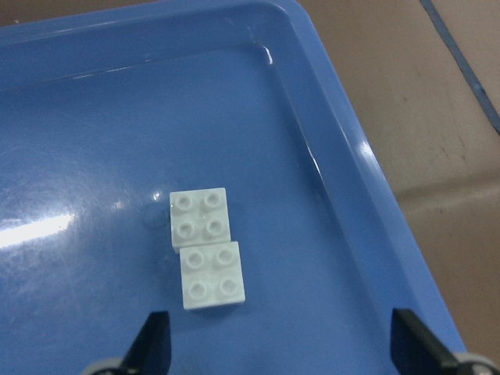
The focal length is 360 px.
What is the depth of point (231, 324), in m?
0.20
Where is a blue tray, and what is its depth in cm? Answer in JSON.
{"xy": [134, 105], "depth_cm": 24.5}
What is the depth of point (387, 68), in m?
0.28
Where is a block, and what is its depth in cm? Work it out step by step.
Pixel: (211, 267)
Edges: (207, 245), (214, 306)
Span in pixels = sqrt((214 - 207)**2 + (306 - 245)**2) = 61 px
Actual span ~ 3.1 cm
Distance from the camera = focal length * actual span / span in pixels = 360 * 3.1 / 61 = 18.3 cm
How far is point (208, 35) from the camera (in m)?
0.26
